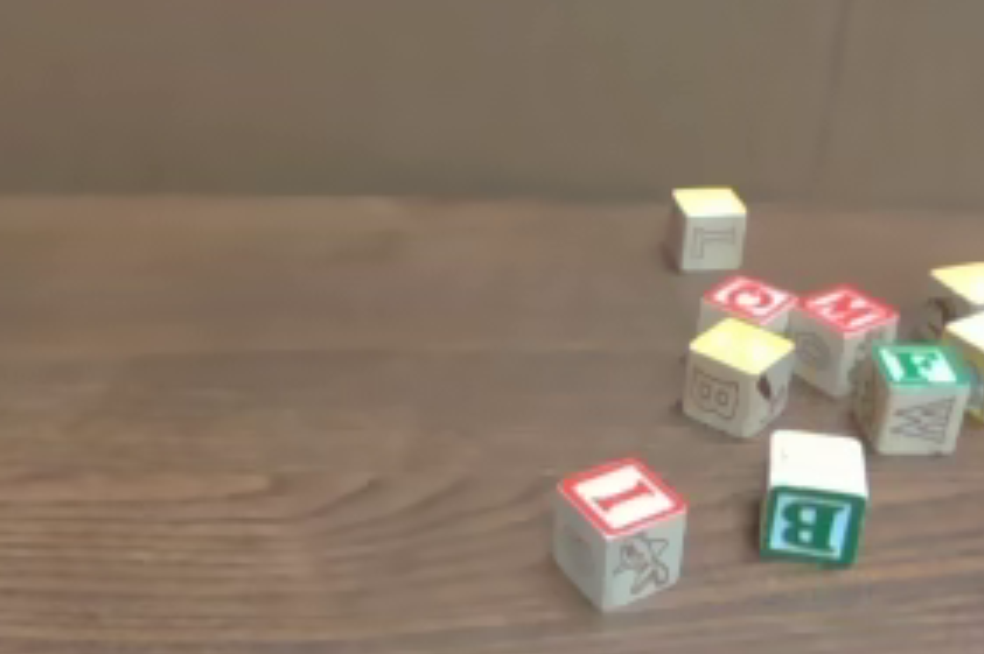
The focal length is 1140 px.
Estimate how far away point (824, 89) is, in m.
0.590
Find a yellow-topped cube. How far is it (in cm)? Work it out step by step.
Location: (740, 354)
Edges: (719, 429), (754, 326)
Size in the image = √((754 - 719)² + (429 - 326)²) = 109 px
Real size ≈ 4.1 cm
Distance = focal length × real size / size in the image = 1140 × 4.1 / 109 = 42.9 cm
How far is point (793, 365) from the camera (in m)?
0.458
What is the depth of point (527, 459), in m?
0.412
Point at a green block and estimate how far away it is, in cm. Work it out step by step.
Location: (810, 519)
Edges: (766, 521), (860, 532)
Size in the image = √((860 - 766)² + (532 - 521)²) = 95 px
Real size ≈ 2.9 cm
Distance = focal length × real size / size in the image = 1140 × 2.9 / 95 = 34.8 cm
